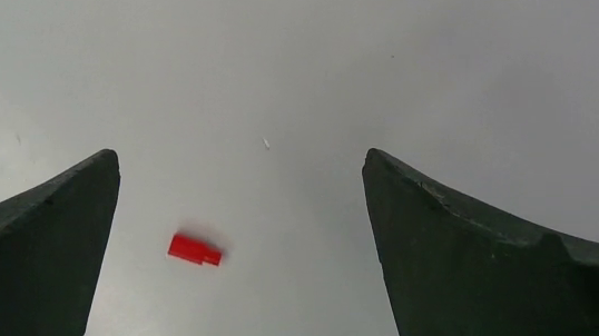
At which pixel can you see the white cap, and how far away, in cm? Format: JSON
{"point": null, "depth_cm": null}
